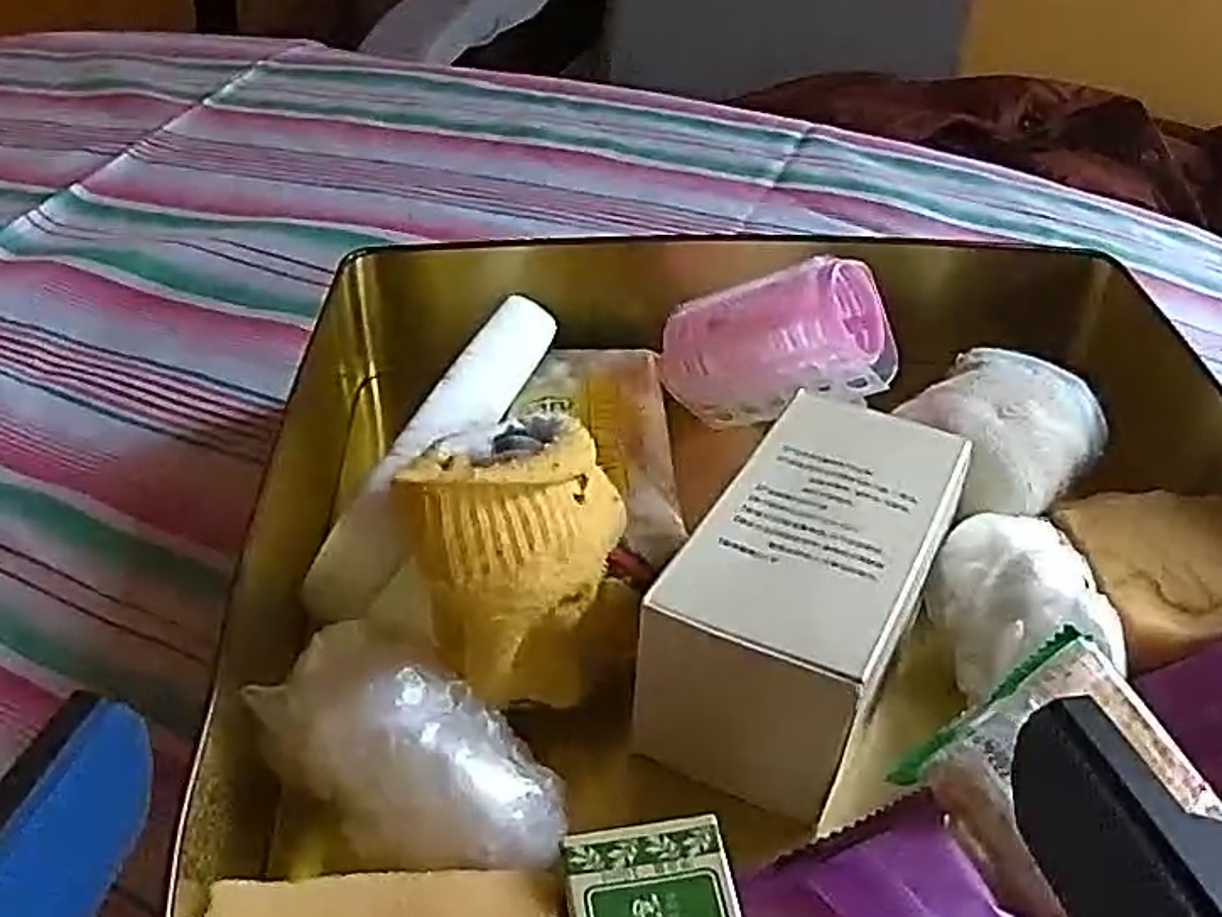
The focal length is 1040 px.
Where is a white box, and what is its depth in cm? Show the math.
Pixel: (797, 600)
Edge pixels: (669, 562), (902, 638)
Apparent size = √((902 − 669)² + (638 − 562)²) = 245 px
Physical size ≈ 5.2 cm
Distance from the camera = focal length × physical size / apparent size = 1040 × 5.2 / 245 = 22.1 cm
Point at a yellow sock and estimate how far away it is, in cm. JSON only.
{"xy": [519, 549], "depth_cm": 21.3}
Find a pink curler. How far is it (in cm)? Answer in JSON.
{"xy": [780, 338], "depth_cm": 29.8}
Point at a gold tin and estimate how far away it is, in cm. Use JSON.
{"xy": [316, 397], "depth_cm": 28.9}
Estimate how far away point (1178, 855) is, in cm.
7.1
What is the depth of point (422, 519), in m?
0.208
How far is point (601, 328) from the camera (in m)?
0.359
